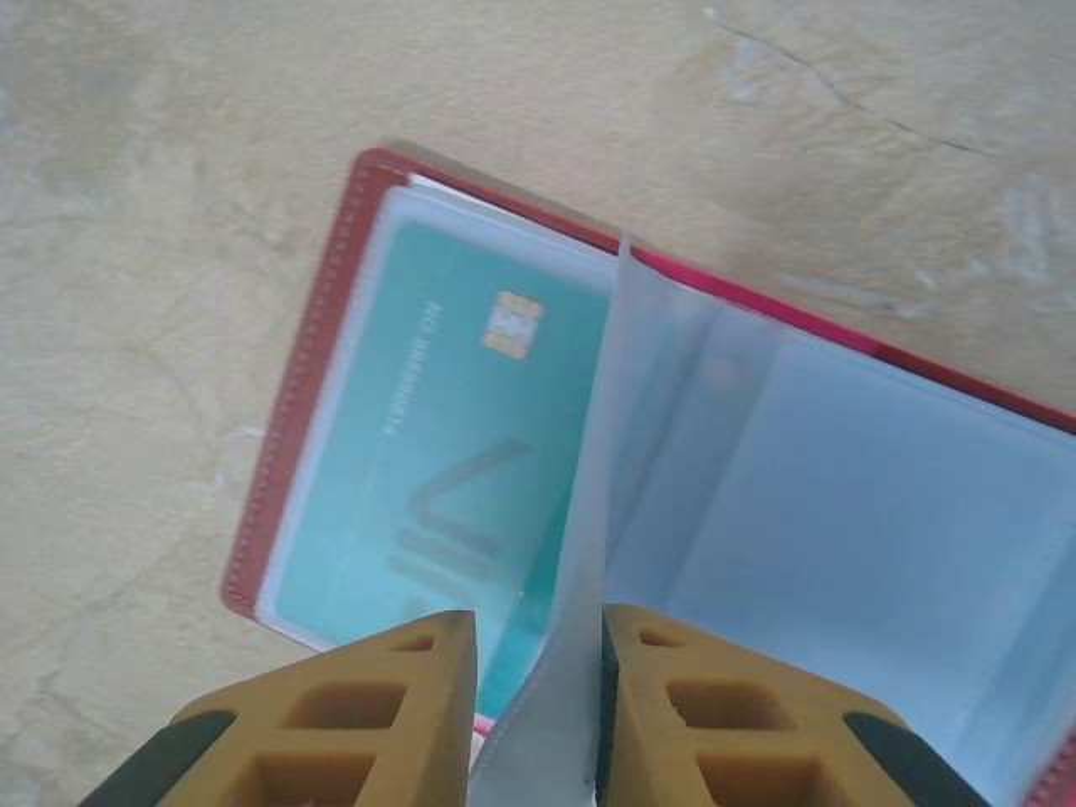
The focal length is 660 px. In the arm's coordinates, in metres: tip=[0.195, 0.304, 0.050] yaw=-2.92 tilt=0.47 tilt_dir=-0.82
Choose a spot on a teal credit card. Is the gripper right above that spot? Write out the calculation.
Teal credit card: at (437, 454)
Spot straight below the gripper: (538, 638)
Offset right in the picture ≈ -0.028 m
Offset up in the picture ≈ 0.021 m
Picture right, in the arm's axes = (cos(yaw), sin(yaw)) = (cos(-2.92), sin(-2.92)) = (-0.976, -0.220)
Picture up, in the arm's axes = (-sin(yaw), cos(yaw)) = (0.220, -0.976)
Move = offset right × picture right + offset up × picture up = -0.028 × (-0.976, -0.220) + 0.021 × (0.220, -0.976) = (0.032, -0.014) m
New position = tip + move = (0.195, 0.304) + (0.032, -0.014) = (0.227, 0.290) m
Distance to move = √(0.032² + (-0.014)²) = 0.035 m
Lined up (within 0.02 m)? 0.035 ≥ 0.02, so no
